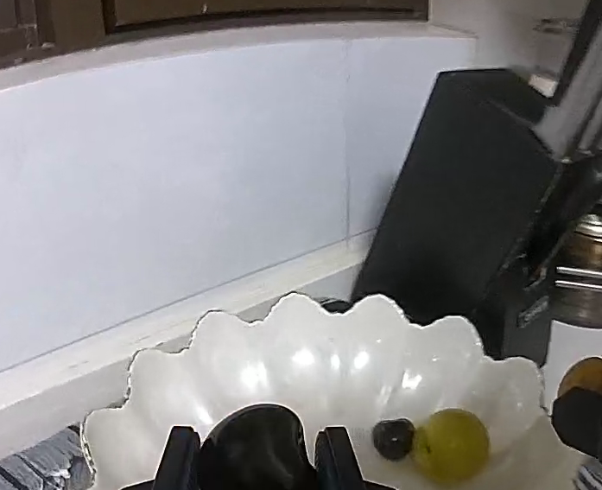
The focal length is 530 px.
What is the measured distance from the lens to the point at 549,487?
0.254 metres

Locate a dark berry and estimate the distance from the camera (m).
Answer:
(391, 439), 0.317 m

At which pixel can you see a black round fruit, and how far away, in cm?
[260, 478], 10.4 cm

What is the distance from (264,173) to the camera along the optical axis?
1.350 feet

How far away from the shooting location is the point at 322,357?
0.377m

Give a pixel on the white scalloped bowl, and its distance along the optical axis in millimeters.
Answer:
[333,364], 376 millimeters

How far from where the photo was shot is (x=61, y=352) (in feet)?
1.146

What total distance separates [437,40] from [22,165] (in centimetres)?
38.6

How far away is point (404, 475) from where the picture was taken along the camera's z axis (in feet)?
1.020

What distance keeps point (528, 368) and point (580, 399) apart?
191mm

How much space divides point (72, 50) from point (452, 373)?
0.354 meters

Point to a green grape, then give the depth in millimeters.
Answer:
[452, 446], 288 millimeters

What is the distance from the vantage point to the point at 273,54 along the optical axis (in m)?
0.376

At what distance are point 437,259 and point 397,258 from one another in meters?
0.042

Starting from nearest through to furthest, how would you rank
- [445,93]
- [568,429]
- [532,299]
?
[568,429] < [445,93] < [532,299]

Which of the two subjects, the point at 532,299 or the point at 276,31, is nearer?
the point at 532,299

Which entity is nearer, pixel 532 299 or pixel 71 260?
pixel 71 260

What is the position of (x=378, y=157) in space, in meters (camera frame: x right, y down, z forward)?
(0.072, -0.081, 0.485)

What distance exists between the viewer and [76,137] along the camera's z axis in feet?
1.009

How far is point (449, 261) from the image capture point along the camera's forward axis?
0.373m

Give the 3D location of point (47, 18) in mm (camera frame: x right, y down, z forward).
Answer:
(-182, -173, 336)
